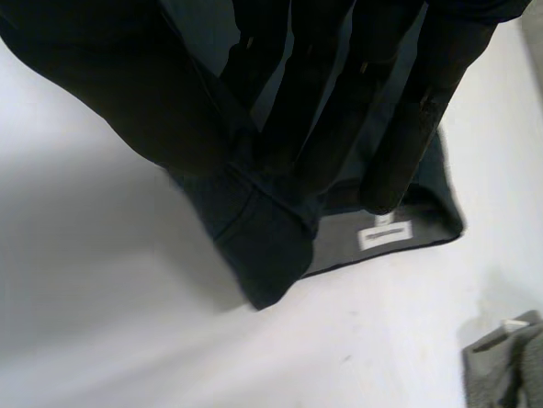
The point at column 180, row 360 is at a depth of 209 millimetres.
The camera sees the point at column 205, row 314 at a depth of 222 millimetres.
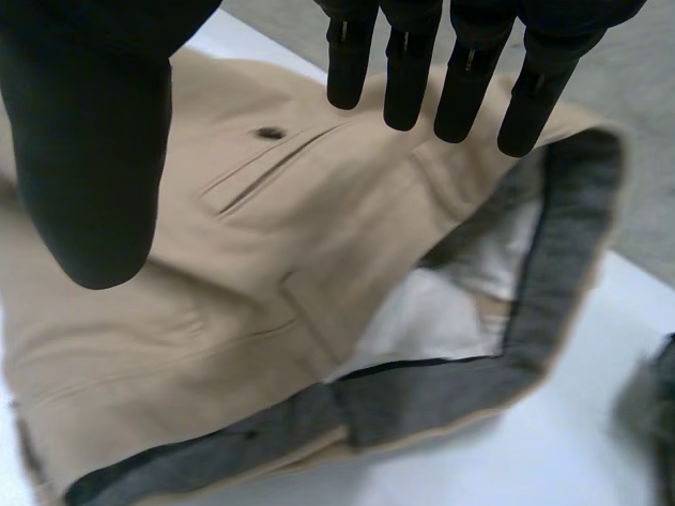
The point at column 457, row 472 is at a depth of 225 millimetres.
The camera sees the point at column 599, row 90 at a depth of 544 millimetres.
